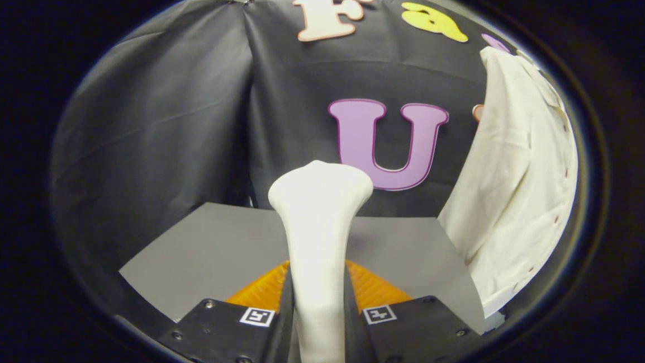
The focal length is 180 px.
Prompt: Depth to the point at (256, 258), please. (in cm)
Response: 21.6cm

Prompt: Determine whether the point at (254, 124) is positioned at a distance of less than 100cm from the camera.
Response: Yes

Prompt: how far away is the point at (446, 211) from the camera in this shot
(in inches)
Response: 10.6in

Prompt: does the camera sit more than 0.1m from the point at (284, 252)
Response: Yes

